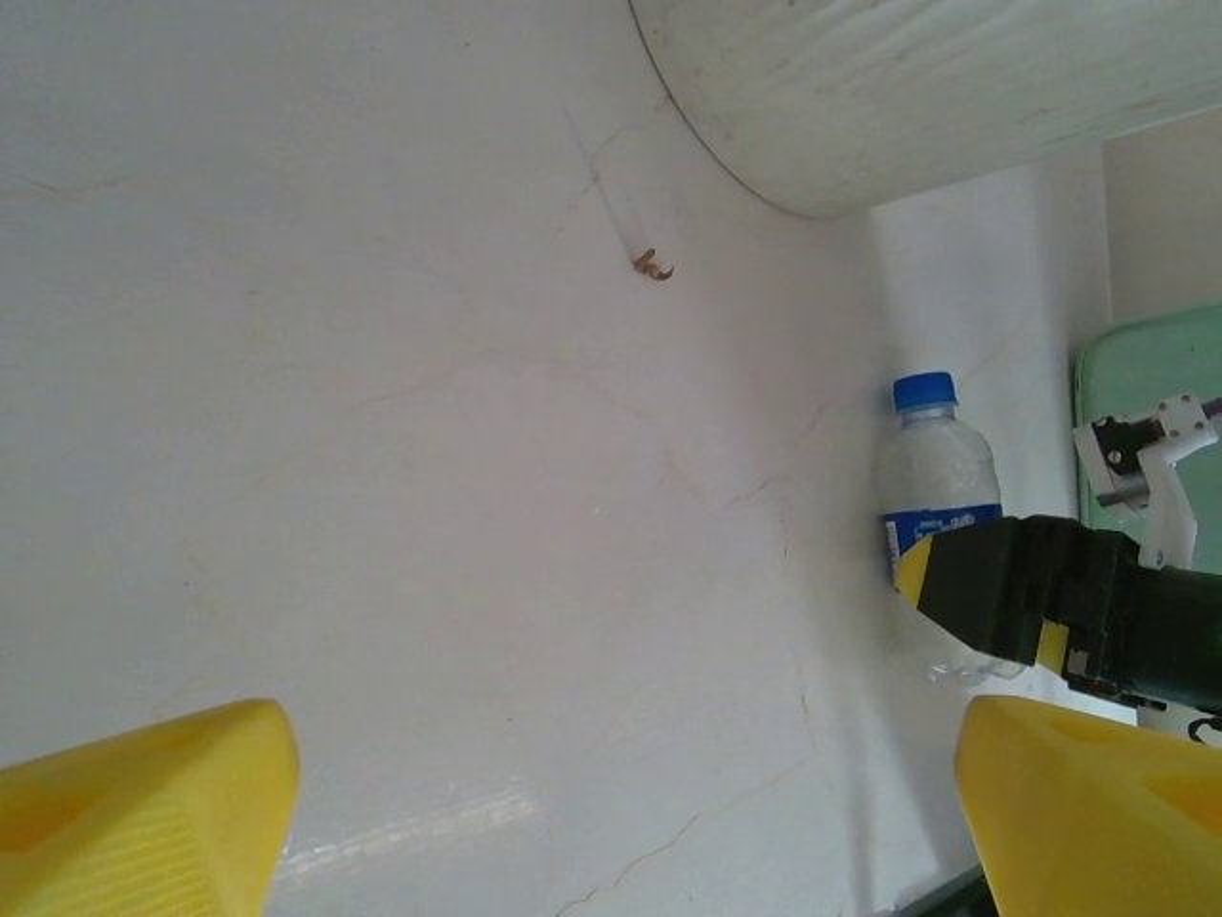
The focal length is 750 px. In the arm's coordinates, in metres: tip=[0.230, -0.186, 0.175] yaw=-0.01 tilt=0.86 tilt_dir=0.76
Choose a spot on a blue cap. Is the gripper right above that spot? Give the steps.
Blue cap: at (925, 392)
Spot straight below the gripper: (272, 630)
Error right in the image ≈ 0.307 m
Error up in the image ≈ 0.099 m
Image right, in the arm's axes = (cos(yaw), sin(yaw)) = (cos(-0.01), sin(-0.01)) = (1.000, -0.010)
Image up, in the arm's axes = (-sin(yaw), cos(yaw)) = (0.010, 1.000)
Move = error right × image right + error up × image up = 0.307 × (1.000, -0.010) + 0.099 × (0.010, 1.000) = (0.308, 0.096) m
Target = tip + move = (0.230, -0.186) + (0.308, 0.096) = (0.538, -0.090) m
Length of the move = √(0.308² + 0.096²) = 0.323 m
Lined up (within 0.02 m)? 0.323 ≥ 0.02, so no
